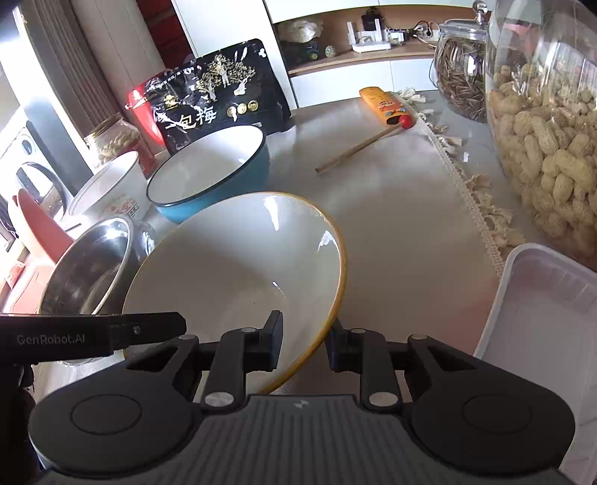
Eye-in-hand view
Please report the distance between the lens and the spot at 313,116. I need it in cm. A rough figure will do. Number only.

43

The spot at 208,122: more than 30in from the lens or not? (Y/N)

N

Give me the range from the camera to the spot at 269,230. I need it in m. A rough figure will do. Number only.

0.17

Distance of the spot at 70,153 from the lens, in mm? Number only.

1091

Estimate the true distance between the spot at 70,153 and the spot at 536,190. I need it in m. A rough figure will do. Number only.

1.82

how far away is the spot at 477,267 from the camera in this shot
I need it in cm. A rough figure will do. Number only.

19

